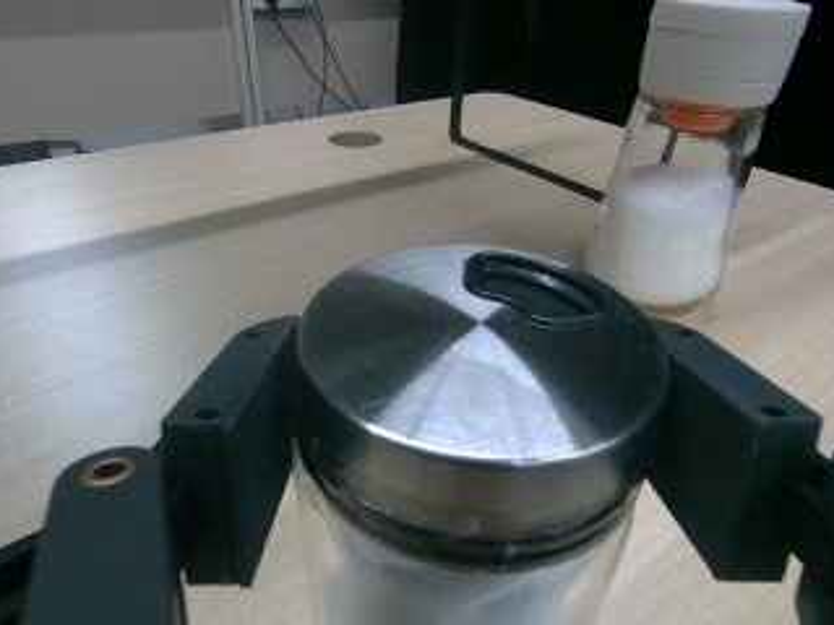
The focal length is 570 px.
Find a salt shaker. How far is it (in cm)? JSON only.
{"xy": [691, 157], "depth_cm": 26.0}
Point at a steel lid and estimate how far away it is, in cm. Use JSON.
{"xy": [478, 378], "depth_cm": 7.2}
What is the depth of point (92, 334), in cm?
27.8
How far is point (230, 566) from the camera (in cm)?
7.0
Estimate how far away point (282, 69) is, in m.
1.603
